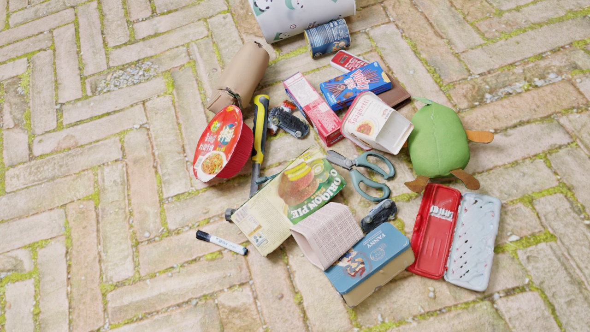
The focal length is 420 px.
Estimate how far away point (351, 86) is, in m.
1.028
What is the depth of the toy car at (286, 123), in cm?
103.1
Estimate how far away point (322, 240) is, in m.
0.809
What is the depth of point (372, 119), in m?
0.868
